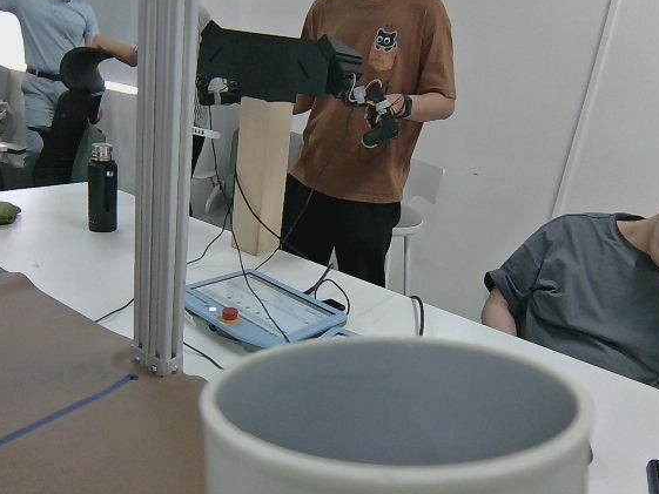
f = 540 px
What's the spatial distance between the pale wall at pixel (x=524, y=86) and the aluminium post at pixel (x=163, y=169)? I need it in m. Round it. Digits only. 1.9
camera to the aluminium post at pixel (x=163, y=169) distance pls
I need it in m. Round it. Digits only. 0.6
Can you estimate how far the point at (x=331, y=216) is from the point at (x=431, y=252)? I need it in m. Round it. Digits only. 1.0
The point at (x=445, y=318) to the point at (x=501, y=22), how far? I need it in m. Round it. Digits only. 1.5
